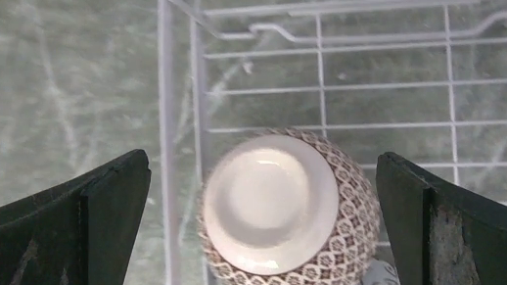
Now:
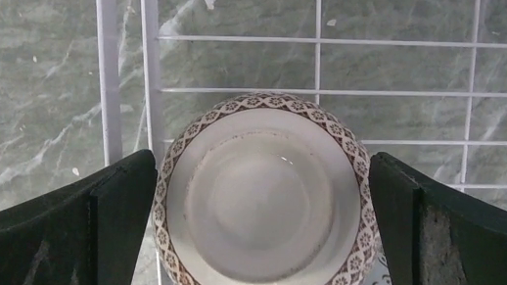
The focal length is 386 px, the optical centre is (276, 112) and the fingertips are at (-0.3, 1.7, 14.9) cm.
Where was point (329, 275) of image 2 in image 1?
[314, 251]
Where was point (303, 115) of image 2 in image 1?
[298, 136]
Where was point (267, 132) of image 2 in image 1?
[269, 148]
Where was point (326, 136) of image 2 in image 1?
[315, 152]
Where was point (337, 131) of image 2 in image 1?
[324, 149]
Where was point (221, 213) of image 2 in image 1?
[238, 204]
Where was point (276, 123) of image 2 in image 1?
[277, 143]
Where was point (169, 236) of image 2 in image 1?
[204, 224]
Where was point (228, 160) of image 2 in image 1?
[242, 168]
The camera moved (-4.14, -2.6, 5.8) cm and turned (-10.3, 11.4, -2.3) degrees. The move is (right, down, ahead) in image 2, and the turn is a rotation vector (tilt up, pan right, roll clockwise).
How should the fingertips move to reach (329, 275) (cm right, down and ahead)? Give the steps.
In image 1: (314, 251)
Lens distortion: small
Corrected for the turn = (314, 251) rotated by (10.3, -11.4, 2.3) degrees = (233, 176)
Parallax in y = 176 − 275 = -99 px
Pixels from centre = 176 − 112 = 64 px
Depth = (focal length × move down − pixels from centre × move ahead) ÷ parallax = (386 × (-2.6) − 64 × 5.8) ÷ (-99) = (-1003.6 − 371.2) ÷ (-99) = -1374.8 ÷ (-99) = 13.9 cm
Right of the camera = (x − centre x) × depth ÷ focal length = (329 − 276) × 13.9 ÷ 386 = 1.9 cm
Down from the camera = (y − centre y) × depth ÷ focal length = (275 − 112) × 13.9 ÷ 386 = 5.9 cm
From the fingertips = (right, down, depth) − fingertips = (1.9, 5.9, 13.9) − (-0.3, 1.7, 14.9) = (2.2, 4.2, -1.0) cm
Would closing now pinch that exact spot? maybe
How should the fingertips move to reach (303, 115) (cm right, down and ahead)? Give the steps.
In image 1: (298, 136)
Lens distortion: small
Corrected for the turn = (298, 136) rotated by (10.3, -11.4, 2.3) degrees = (221, 65)
Parallax in x = 221 − 303 = -82 px
Pixels from centre = 221 − 276 = -55 px
Depth = (focal length × move right − pixels from centre × move ahead) ÷ parallax = (386 × (-4.14) − (-55) × 5.8) ÷ (-82) = (-1598.04 − (-319)) ÷ (-82) = -1279.04 ÷ (-82) = 15.6 cm
Right of the camera = (x − centre x) × depth ÷ focal length = (303 − 276) × 15.6 ÷ 386 = 1.1 cm
Down from the camera = (y − centre y) × depth ÷ focal length = (115 − 112) × 15.6 ÷ 386 = 0.1 cm
From the fingertips = (right, down, depth) − fingertips = (1.1, 0.1, 15.6) − (-0.3, 1.7, 14.9) = (1.4, -1.6, 0.7) cm
Would closing now pinch that exact spot? no
